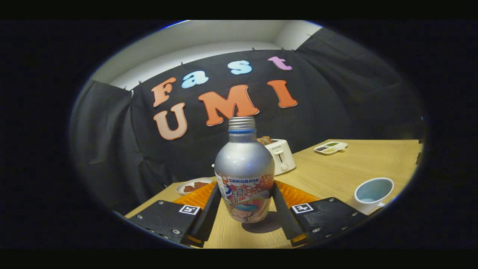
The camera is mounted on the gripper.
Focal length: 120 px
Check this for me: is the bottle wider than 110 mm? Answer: no
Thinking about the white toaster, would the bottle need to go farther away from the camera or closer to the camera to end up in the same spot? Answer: farther
